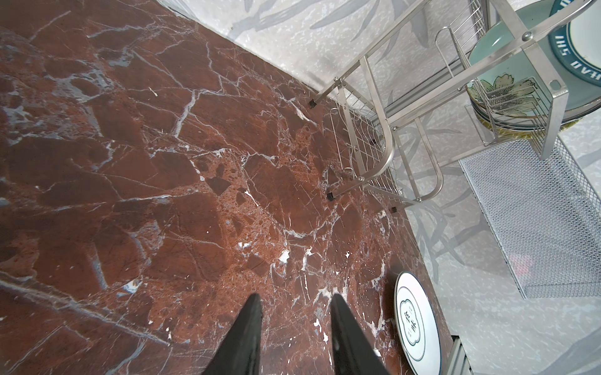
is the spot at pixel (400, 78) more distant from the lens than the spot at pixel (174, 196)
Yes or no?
Yes.
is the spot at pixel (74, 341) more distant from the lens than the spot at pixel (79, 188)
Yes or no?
No.
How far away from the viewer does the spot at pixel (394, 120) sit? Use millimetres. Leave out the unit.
349
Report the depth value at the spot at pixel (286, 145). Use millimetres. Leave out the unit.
396
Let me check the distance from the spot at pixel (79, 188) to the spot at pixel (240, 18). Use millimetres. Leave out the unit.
374
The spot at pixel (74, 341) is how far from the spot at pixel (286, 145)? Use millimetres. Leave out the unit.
332
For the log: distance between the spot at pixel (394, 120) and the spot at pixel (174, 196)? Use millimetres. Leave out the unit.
335
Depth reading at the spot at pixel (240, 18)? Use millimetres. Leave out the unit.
395
